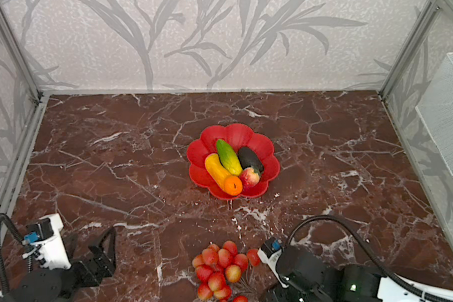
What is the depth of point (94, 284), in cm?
62.4
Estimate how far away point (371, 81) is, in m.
1.257
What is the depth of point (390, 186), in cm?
101.8
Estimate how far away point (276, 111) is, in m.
1.190
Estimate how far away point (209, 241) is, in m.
0.911
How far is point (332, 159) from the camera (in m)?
1.076
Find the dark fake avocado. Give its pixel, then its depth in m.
(247, 158), 1.021 m
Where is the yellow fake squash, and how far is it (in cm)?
(214, 165), 100.9 cm
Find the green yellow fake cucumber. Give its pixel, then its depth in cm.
(227, 158), 102.2 cm
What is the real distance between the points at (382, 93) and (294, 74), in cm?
31.8
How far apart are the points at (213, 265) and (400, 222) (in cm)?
51.3
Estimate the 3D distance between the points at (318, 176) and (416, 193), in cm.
26.2
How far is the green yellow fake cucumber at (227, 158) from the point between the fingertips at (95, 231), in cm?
43.6
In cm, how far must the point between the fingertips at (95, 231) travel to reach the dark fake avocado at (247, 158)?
47.2
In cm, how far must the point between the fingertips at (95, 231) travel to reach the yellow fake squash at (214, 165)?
39.6
